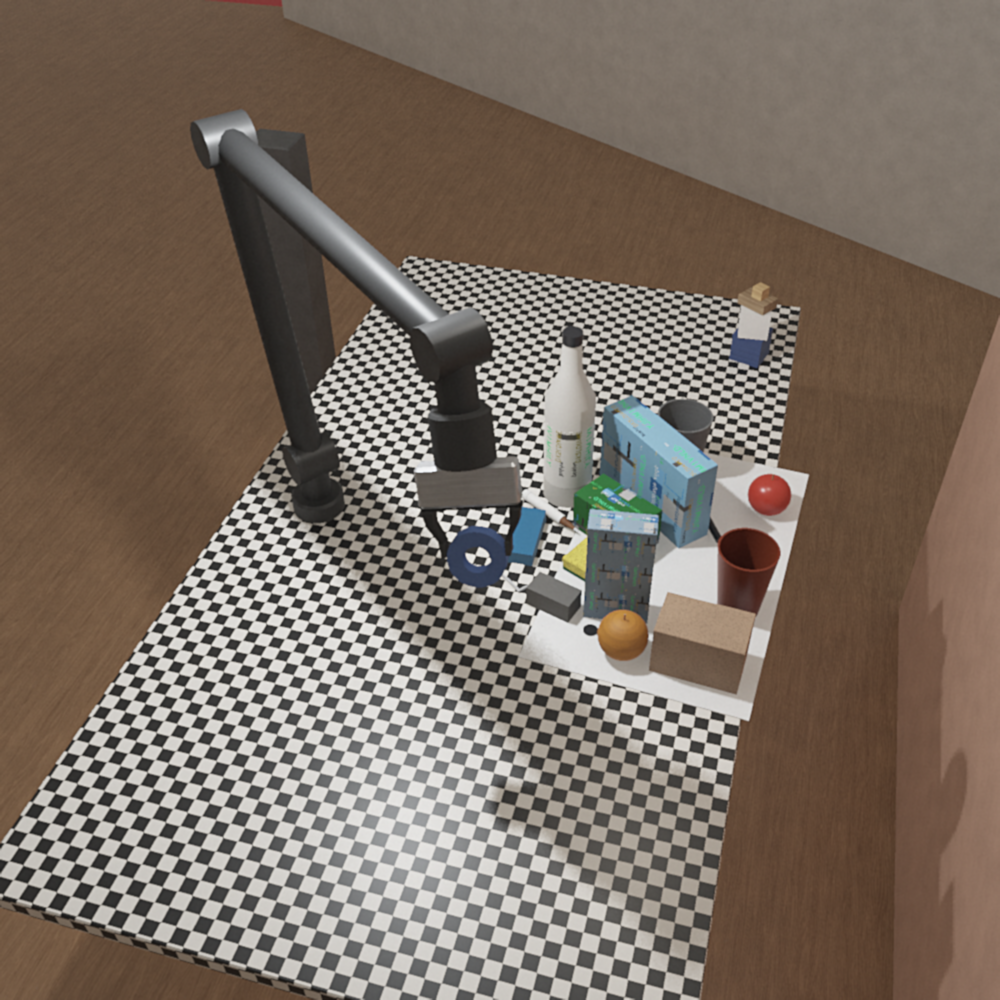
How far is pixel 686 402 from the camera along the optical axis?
171.0cm

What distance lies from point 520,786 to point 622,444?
22.39 inches

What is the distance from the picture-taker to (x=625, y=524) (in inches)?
55.54

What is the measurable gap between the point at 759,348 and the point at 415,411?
0.627 meters

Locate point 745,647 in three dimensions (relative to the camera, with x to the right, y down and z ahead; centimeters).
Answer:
(31.1, 18.7, 137.1)

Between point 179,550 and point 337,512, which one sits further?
point 179,550

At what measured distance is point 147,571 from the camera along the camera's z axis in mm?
2705

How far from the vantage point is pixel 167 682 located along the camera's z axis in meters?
1.449

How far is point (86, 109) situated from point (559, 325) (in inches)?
146.93

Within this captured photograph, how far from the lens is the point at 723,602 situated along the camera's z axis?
4.918 ft

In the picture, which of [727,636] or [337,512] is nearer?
[727,636]

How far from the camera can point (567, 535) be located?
5.410 ft

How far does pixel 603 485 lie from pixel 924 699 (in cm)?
90.4

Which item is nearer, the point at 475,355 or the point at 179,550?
the point at 475,355

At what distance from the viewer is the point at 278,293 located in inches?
58.82

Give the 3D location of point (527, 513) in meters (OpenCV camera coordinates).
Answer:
(0.042, 0.021, 1.654)

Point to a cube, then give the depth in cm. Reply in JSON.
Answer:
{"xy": [753, 324], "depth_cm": 192.0}

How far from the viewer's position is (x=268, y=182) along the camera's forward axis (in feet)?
4.287
